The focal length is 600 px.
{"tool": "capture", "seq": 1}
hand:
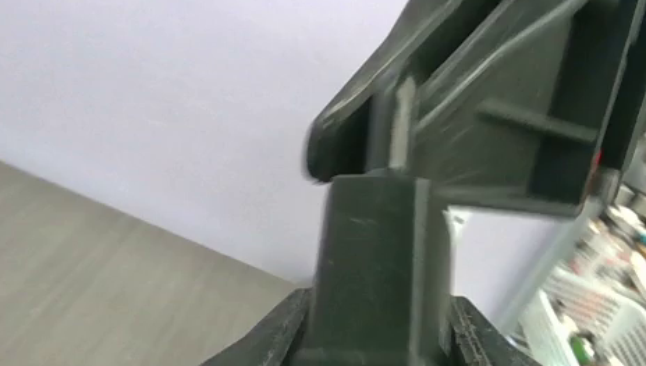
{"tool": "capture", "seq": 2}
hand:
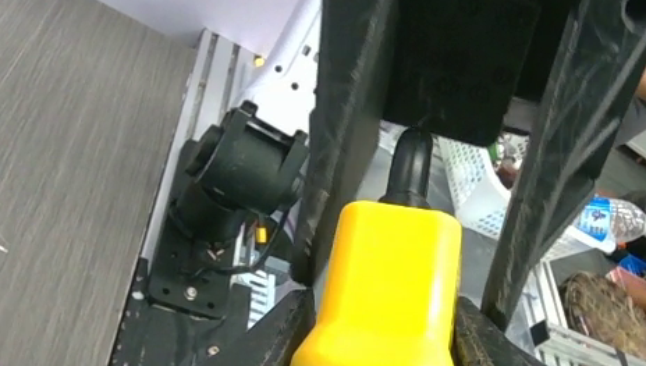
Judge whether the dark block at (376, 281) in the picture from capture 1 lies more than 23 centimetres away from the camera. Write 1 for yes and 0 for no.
0
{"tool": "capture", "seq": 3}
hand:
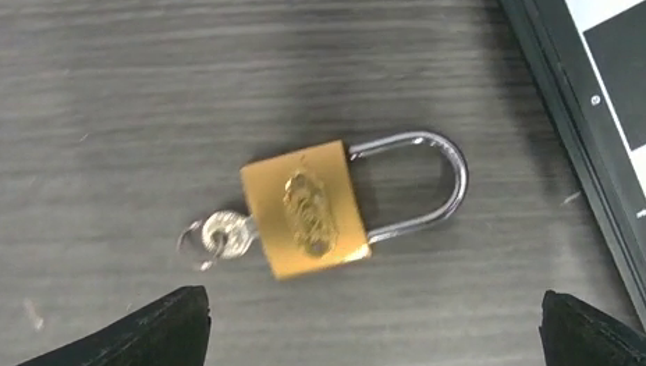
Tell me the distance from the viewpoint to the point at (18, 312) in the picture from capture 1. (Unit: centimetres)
65.8
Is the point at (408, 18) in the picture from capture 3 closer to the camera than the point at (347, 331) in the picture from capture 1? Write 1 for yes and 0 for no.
0
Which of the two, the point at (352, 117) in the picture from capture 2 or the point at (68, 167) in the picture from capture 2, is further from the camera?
point at (68, 167) in the picture from capture 2
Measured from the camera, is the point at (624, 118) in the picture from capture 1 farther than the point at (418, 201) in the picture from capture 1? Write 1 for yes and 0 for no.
1
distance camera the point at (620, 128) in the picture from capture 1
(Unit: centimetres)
16.2
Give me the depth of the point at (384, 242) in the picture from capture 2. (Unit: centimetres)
10.6
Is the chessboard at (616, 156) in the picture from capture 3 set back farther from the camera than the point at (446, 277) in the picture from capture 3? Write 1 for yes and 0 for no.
0
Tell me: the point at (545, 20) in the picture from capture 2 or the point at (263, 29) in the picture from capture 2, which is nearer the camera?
point at (545, 20) in the picture from capture 2
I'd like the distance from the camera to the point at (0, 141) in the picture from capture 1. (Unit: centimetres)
90.1
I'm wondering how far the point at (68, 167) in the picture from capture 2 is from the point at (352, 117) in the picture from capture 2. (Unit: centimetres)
47.5
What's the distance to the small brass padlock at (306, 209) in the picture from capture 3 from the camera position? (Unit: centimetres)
17.9
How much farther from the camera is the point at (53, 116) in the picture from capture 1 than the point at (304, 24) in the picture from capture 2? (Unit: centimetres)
38.4
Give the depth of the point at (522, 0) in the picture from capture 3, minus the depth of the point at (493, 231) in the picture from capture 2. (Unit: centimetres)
-68.4
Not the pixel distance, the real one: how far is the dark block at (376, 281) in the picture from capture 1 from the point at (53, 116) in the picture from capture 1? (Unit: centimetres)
87.0
